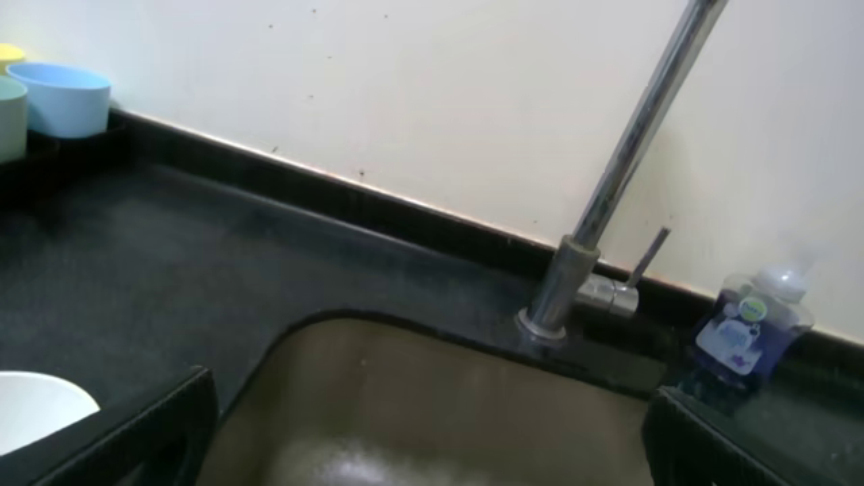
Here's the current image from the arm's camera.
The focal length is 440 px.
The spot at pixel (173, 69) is 114 mm above the work surface.
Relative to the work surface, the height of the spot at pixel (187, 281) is 0 mm.
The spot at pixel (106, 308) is 0 mm above the work surface.
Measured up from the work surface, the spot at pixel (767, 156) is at 207 mm.
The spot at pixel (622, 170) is 171 mm above the work surface.
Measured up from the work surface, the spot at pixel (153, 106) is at 67 mm.
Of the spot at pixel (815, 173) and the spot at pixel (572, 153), the spot at pixel (815, 173) is higher.
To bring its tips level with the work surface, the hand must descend 165 mm.
